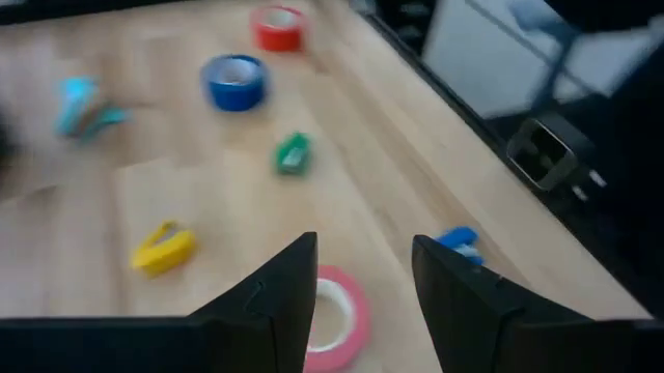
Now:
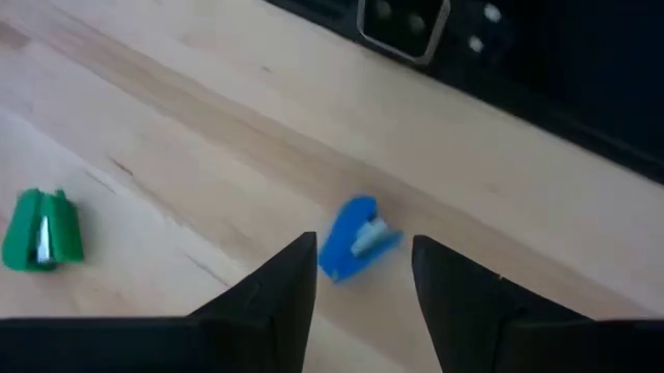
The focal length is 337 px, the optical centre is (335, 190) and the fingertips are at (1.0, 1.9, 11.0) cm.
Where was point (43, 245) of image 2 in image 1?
[291, 158]
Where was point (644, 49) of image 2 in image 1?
out of view
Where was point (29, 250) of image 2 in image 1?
[284, 157]
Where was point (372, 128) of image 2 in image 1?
[489, 204]
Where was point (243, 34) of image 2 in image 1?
[437, 123]
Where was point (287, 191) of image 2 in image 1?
[422, 205]
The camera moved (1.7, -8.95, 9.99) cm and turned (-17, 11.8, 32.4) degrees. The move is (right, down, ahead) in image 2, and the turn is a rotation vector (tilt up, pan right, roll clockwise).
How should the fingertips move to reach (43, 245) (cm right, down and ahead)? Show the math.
In image 1: (291, 158)
Lens distortion: small
With the camera's turn undone = (291, 158) rotated by (17, -11.8, -32.4) degrees = (174, 106)
Shift in y = 106 - 245 = -139 px
Pixels from centre = 106 - 190 = -84 px
Depth = (focal length * move down - pixels from centre * move ahead) / shift = (337 * (-8.95) - (-84) * 9.99) / (-139) = (-3016.15 - (-839.16)) / (-139) = -2176.99 / (-139) = 15.7 cm
Right of the camera ~ -13.8 cm
Down from the camera ~ 2.6 cm
Offset = (right, down, depth) - fingertips = (-13.8, 2.6, 15.7) - (1.0, 1.9, 11.0) = (-14.8, 0.7, 4.7) cm
Between the fingers? no
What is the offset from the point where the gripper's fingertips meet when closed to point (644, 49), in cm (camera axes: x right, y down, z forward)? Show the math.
In image 1: out of view, so can't triangulate
Depth ~ 18.0 cm
Right of the camera ~ 16.7 cm
Down from the camera ~ -7.6 cm
Offset = (right, down, depth) - fingertips = (16.7, -7.6, 18.0) - (1.0, 1.9, 11.0) = (15.7, -9.5, 7.0) cm
Between the fingers? no
